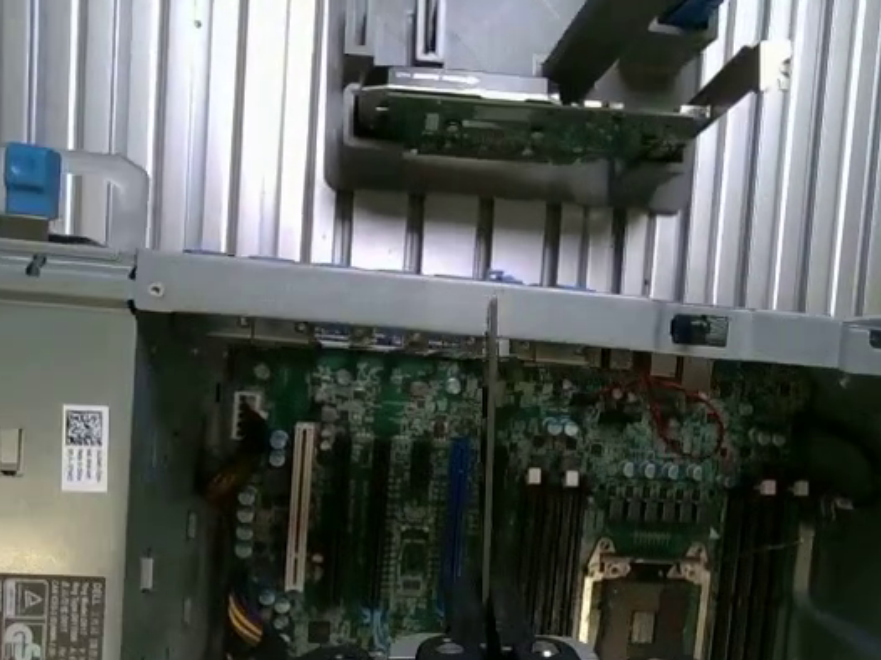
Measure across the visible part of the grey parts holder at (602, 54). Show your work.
Real size: about 20.2 cm
Edge pixels: (325, 107), (729, 107)
Size in pixels = 729 - 325 = 404 px
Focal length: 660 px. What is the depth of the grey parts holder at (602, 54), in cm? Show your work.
Depth = focal length * real size / size in pixels = 660 * 20.2 / 404 = 33.0 cm
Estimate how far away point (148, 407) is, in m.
0.21
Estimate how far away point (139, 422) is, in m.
0.20
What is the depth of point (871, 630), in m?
0.34
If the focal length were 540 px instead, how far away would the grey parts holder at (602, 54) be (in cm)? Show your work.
Depth = focal length * real size / size in pixels = 540 * 20.2 / 404 = 27.0 cm
